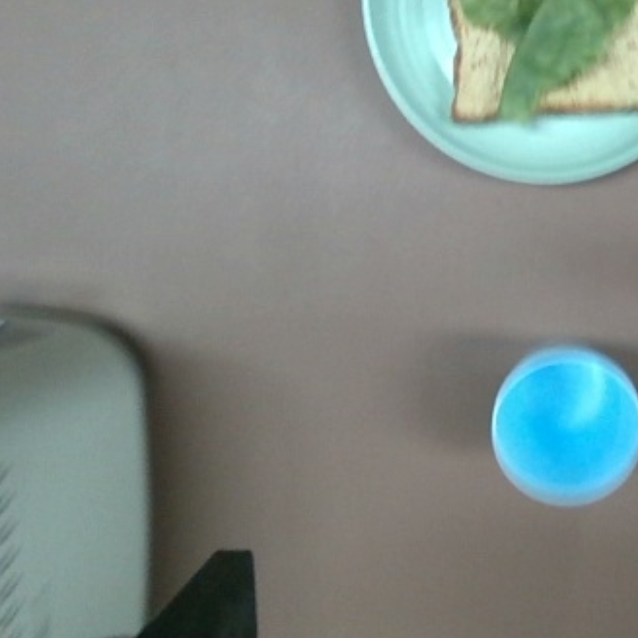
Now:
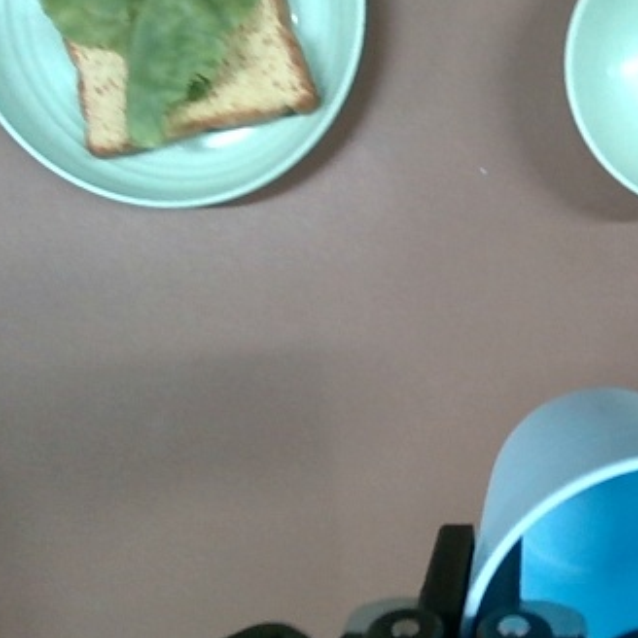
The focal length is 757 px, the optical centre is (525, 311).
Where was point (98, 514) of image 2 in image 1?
[373, 440]
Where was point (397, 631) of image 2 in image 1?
on the gripper
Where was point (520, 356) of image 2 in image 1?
out of view
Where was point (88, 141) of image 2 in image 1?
[453, 107]
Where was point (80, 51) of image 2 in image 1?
[465, 29]
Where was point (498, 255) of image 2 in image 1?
out of view
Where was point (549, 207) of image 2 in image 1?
out of view
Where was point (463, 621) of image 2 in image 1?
on the gripper
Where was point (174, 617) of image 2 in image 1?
[421, 543]
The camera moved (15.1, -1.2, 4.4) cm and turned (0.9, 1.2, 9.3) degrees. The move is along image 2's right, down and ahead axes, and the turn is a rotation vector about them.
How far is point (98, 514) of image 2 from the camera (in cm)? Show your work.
Match in image 1: (373, 440)
Lens distortion: small
Without the rotation = (373, 440) rotated by (-0.9, -1.2, -9.3) degrees = (380, 477)
Parallax in x = 380 - 98 = 282 px
Pixels from centre = 380 - 525 = -145 px
Depth = (focal length * move right - pixels from centre * move ahead) / parallax = (757 * 15.1 - (-145) * 4.4) / 282 = (11430.7 - (-638)) / 282 = 12068.7 / 282 = 42.8 cm
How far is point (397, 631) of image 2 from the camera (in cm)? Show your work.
Match in image 1: it moves with the camera, so can't triangulate
Depth ~ 11.6 cm
